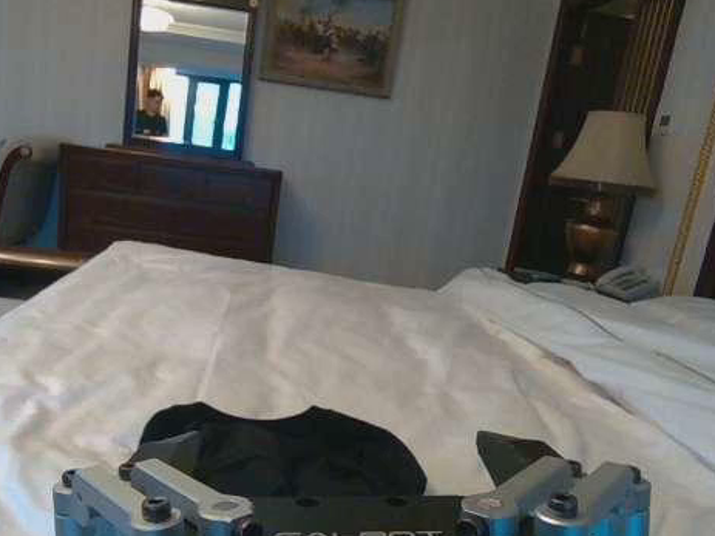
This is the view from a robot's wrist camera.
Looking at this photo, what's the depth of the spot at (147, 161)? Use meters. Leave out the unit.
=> 3.09
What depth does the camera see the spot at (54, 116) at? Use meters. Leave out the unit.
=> 3.41
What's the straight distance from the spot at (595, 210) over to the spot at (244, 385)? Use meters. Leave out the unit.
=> 2.23
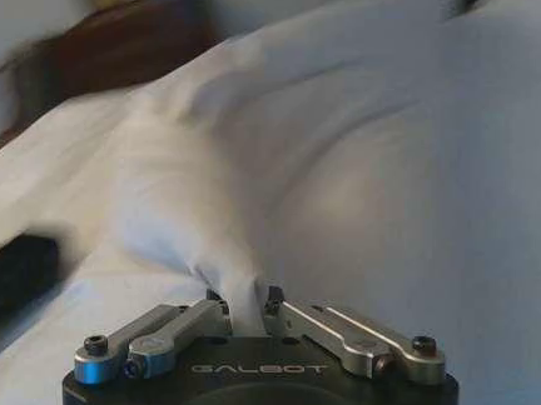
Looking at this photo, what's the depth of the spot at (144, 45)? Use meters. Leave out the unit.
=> 3.09
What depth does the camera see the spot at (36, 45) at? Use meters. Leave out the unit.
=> 3.04
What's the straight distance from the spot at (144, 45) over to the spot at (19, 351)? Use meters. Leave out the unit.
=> 2.87
